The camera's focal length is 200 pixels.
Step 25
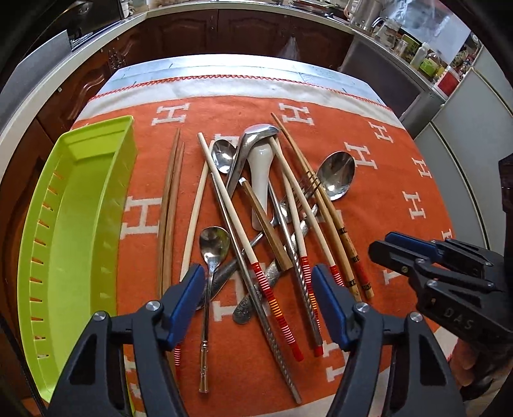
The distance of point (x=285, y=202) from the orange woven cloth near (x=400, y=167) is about 232 mm.
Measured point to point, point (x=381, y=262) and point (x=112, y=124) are 289 mm apart.
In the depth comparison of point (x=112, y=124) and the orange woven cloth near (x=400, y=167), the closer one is point (x=112, y=124).
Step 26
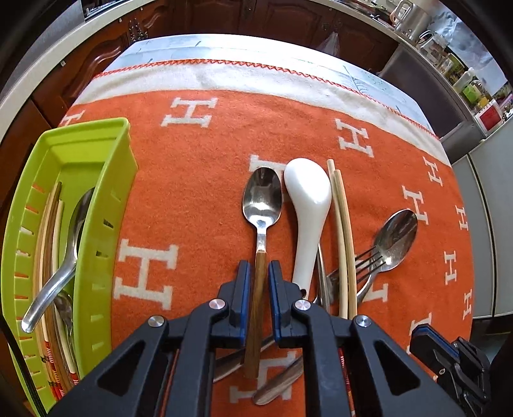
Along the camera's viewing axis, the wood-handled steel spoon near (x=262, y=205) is 140 mm out.
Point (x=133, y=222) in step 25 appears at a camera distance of 159 mm.
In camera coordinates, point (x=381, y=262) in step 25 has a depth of 133 mm.
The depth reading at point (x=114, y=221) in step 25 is 142 mm.
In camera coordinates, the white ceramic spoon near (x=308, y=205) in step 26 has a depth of 131 mm.
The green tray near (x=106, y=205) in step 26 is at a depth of 95 mm.
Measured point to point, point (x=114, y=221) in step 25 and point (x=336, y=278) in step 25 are 201 mm apart.
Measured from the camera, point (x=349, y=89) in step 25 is 341 mm away.
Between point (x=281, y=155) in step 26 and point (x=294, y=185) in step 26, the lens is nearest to point (x=294, y=185) in step 26.
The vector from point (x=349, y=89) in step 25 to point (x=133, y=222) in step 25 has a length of 477 mm.
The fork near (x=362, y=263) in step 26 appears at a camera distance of 141 mm.
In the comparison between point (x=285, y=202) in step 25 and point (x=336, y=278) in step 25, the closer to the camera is point (x=336, y=278) in step 25.
